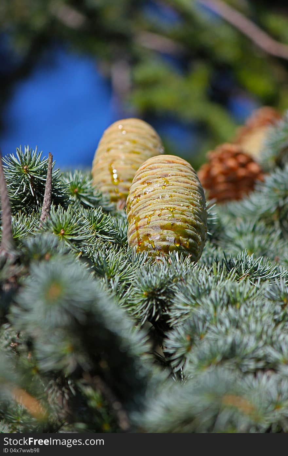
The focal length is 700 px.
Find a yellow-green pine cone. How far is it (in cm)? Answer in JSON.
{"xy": [167, 208], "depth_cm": 40.6}
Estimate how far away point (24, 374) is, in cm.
34.5
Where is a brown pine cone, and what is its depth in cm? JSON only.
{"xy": [229, 173], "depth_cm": 67.2}
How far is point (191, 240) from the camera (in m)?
0.409
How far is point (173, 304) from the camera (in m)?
0.377
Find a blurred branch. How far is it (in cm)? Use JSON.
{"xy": [47, 191], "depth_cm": 40.9}
